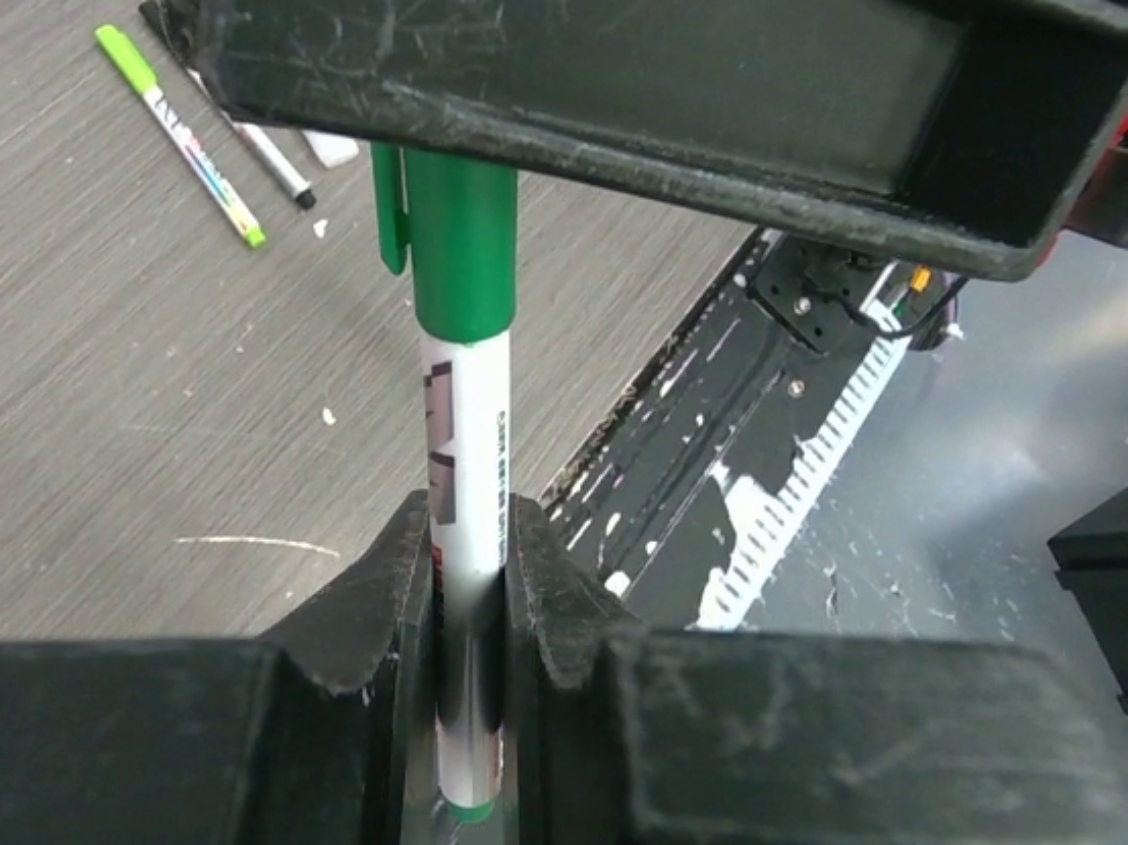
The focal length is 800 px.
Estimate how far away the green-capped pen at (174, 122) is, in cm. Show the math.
True span ~ 14.2 cm
Endpoints: (104, 27), (262, 241)
Span in the image = sqrt((262 - 104)**2 + (241 - 27)**2) = 266 px
Distance = focal length * true span / span in the image = 800 * 14.2 / 266 = 42.7 cm
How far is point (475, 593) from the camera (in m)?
0.11
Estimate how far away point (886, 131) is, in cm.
7.9
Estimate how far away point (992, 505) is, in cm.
53.8
